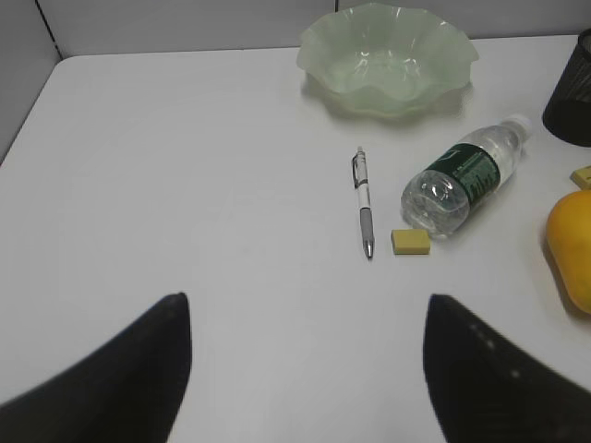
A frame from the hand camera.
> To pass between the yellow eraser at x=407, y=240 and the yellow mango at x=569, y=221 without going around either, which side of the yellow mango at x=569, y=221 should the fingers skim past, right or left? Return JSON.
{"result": "left"}
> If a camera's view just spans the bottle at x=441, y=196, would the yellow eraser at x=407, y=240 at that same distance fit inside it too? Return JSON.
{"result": "yes"}
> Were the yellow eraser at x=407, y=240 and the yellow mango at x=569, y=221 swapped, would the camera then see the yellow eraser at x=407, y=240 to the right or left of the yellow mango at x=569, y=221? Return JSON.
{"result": "right"}
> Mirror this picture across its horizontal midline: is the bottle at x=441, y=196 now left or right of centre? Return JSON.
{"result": "right"}
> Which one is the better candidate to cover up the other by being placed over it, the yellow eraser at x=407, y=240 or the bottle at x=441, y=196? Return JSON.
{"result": "the bottle"}
